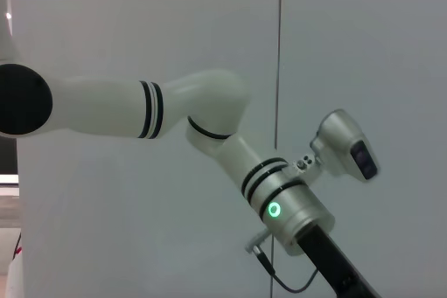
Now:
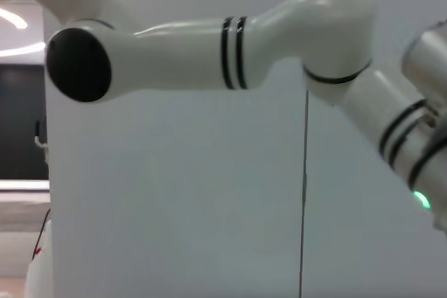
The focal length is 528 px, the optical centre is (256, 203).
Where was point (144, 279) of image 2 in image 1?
[115, 286]
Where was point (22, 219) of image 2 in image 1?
[5, 216]
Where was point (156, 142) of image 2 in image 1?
[125, 150]
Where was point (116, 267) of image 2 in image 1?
[87, 275]
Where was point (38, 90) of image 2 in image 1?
hidden
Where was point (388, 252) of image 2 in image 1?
[358, 257]
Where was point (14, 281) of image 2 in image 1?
out of view
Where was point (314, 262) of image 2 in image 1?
[285, 267]
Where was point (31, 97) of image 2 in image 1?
hidden
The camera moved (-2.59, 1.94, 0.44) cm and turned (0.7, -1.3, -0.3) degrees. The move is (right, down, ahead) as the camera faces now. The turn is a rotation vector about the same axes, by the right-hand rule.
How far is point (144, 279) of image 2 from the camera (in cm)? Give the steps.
Match in image 1: (115, 286)
Lens distortion: small
Corrected for the turn = (115, 286) rotated by (-0.7, 1.3, 0.3) degrees = (127, 291)
Disparity in x = 127 - 144 = -17 px
Pixels from centre = 127 - 256 = -129 px
Depth = (focal length × move right - pixels from centre × move ahead) / disparity = (528 × (-2.59) - (-129) × 0.44) / (-17) = (-1367.52 - (-56.76)) / (-17) = -1310.76 / (-17) = 77.1 cm
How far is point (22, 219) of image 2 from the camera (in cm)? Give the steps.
Match in image 1: (5, 216)
Lens distortion: small
Corrected for the turn = (5, 216) rotated by (-0.7, 1.3, 0.3) degrees = (19, 221)
Disparity in x = 19 - 22 = -3 px, too small to triangulate
Depth by eye ≈ 442.8 cm
